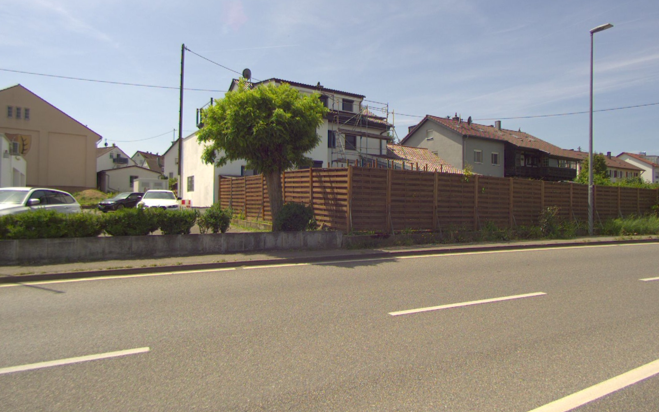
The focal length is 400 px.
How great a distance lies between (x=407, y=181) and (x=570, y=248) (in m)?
5.00

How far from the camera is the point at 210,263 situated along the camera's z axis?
26.7ft

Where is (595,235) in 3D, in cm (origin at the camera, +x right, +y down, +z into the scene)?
(941, 101, 1463)

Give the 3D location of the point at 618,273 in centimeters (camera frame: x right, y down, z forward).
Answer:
(572, 129, 825)

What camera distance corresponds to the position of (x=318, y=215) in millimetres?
12338

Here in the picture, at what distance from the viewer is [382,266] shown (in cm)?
837

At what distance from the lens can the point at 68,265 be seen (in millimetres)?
7038

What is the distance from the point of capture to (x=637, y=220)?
1807cm

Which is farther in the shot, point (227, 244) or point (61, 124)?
point (61, 124)

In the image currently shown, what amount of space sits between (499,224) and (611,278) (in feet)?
22.9

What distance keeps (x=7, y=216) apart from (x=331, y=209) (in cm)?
756

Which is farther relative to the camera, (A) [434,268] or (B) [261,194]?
(B) [261,194]

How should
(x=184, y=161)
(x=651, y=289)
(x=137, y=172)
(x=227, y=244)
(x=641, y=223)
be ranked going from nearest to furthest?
(x=651, y=289) < (x=227, y=244) < (x=641, y=223) < (x=184, y=161) < (x=137, y=172)

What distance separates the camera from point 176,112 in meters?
26.1

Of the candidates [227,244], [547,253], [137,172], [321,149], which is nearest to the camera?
[227,244]

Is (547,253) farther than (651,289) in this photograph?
Yes

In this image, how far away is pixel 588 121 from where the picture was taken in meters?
16.7

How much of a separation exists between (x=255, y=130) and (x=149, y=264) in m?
3.93

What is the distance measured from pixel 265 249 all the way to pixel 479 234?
7536 mm

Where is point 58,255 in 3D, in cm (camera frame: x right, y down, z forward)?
(-543, 97, 800)

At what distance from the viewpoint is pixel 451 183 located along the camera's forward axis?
13.3m

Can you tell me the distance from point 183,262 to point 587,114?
659 inches

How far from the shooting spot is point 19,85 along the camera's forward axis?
4344 centimetres
